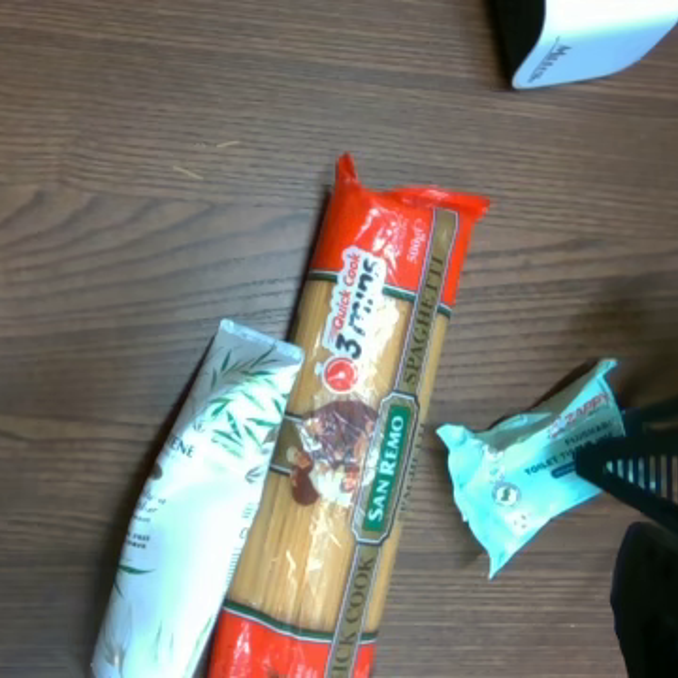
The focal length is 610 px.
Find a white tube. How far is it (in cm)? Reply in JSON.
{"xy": [196, 507], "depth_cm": 29.5}
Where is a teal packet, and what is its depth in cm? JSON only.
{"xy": [511, 462], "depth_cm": 32.1}
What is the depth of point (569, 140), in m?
0.383
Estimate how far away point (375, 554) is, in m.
0.321
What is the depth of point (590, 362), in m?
0.377
